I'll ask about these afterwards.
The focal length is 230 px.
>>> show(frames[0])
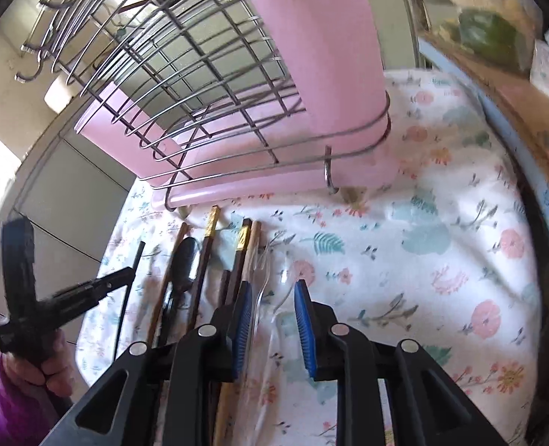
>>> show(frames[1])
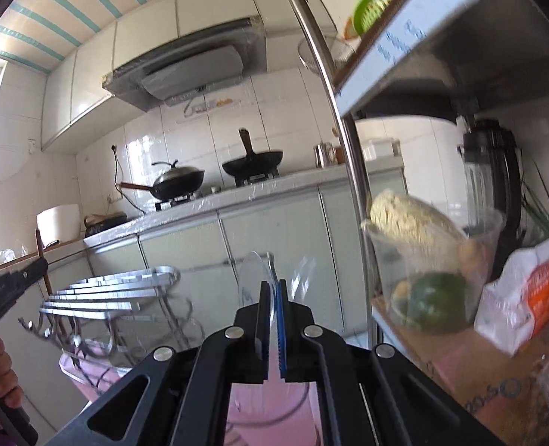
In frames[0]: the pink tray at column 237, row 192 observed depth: 19.7 cm
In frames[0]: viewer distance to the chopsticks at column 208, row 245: 20.6 cm
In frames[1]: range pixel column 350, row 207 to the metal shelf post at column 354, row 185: 49.4 cm
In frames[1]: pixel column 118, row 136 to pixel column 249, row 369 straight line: 187.8 cm
